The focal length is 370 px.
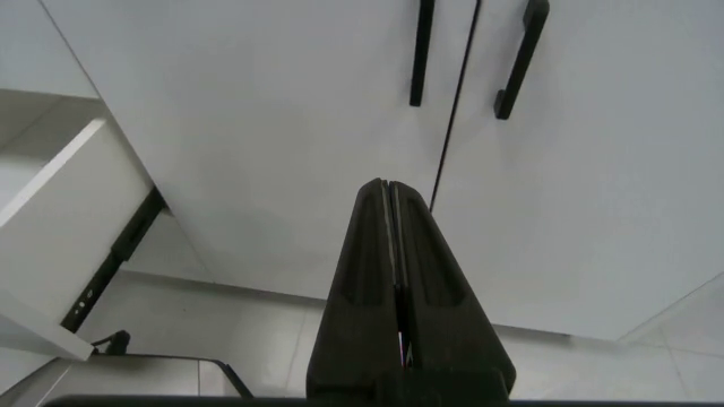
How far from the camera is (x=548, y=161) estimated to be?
0.420 meters

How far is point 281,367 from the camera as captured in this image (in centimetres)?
73.7

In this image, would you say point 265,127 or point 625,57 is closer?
point 625,57

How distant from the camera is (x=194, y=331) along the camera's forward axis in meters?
0.776

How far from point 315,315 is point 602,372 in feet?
1.956

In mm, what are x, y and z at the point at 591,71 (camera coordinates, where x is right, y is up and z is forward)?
(205, 122, 332)

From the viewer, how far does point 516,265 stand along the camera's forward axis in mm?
596

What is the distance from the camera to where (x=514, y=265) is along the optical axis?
596mm

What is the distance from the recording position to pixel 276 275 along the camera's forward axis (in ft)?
2.308

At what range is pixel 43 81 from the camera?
15.83 inches

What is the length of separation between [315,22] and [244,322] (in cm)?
65.6

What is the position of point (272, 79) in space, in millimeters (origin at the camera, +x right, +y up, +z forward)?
(-91, 128, 371)

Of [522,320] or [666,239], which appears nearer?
[666,239]

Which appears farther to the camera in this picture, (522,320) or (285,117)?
(522,320)

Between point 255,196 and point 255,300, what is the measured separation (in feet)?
1.251

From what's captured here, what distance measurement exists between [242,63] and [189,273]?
51.4 centimetres

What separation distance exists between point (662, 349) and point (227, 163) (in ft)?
3.057

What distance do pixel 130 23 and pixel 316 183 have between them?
0.841 ft

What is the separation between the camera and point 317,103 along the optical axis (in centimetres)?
38.9

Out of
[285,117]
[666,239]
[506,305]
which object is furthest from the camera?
[506,305]

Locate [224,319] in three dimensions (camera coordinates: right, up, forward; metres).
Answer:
(-0.296, -0.241, 0.792)

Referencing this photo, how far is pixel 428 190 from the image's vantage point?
1.562 feet

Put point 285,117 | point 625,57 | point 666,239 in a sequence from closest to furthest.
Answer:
point 625,57 → point 285,117 → point 666,239
